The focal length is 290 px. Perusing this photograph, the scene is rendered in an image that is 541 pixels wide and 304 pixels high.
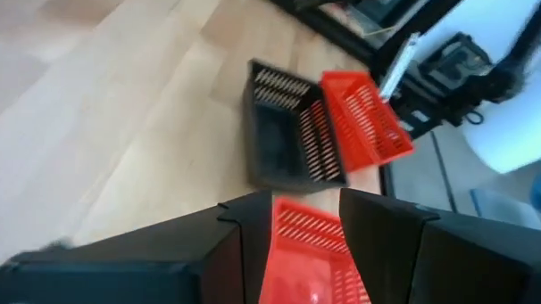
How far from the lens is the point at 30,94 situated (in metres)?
0.258

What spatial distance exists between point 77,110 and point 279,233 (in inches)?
9.10

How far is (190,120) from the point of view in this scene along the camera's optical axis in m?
0.336

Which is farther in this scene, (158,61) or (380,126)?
(380,126)

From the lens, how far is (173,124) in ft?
1.052

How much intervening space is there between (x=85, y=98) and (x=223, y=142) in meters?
0.145

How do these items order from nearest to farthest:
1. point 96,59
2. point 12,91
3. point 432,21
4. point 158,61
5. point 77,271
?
point 77,271, point 12,91, point 96,59, point 158,61, point 432,21

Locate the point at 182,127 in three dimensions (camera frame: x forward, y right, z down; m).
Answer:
(0.325, -0.098, -0.027)

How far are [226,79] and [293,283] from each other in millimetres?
271

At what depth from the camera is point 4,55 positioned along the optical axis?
0.264 metres

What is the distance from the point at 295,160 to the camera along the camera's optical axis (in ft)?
1.284

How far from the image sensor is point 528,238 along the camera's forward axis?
4.9 cm

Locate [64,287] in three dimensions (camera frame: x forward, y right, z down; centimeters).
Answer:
(3.8, -2.7, 1.8)

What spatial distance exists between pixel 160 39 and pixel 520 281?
411 mm

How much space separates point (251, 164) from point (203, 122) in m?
0.075

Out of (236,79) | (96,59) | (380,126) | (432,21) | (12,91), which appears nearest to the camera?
(12,91)

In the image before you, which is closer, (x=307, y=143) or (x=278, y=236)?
(x=278, y=236)

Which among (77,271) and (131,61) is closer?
(77,271)

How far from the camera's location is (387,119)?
1.550 feet

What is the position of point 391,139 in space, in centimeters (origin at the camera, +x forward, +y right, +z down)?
(45.9, 19.5, -2.0)

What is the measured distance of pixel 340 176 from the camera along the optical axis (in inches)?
13.14

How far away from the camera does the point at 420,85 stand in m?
0.733

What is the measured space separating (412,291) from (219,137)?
0.301m
